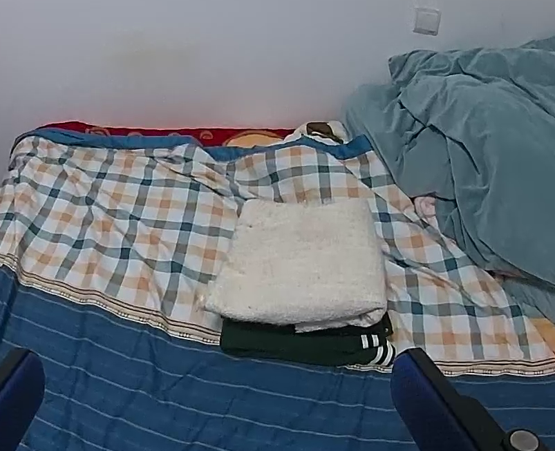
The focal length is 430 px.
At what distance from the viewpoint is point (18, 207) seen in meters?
0.949

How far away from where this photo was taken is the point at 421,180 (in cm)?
107.9

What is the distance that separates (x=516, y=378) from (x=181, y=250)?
81.0 centimetres

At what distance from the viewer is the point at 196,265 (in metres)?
0.896

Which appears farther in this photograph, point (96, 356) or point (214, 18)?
point (214, 18)

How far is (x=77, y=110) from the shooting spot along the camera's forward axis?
4.256 ft

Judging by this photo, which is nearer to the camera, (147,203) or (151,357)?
(151,357)

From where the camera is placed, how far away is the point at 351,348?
769 mm

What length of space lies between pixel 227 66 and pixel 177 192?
18.13 inches

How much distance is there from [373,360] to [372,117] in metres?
0.714

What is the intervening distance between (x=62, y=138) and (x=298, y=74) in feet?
2.554

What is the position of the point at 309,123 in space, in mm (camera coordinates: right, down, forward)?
(112, -335, 1371)

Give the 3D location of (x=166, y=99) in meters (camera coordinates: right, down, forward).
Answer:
(-0.353, -0.414, 1.304)

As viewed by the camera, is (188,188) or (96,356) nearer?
(96,356)

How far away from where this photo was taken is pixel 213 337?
0.774 meters

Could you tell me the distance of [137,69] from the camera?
1225mm

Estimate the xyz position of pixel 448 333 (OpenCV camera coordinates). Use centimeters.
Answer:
(38.2, 23.1, 85.9)

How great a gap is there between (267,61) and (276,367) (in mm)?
904

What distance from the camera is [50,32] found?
1.104m

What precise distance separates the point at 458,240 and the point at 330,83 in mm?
629

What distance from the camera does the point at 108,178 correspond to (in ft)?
3.518
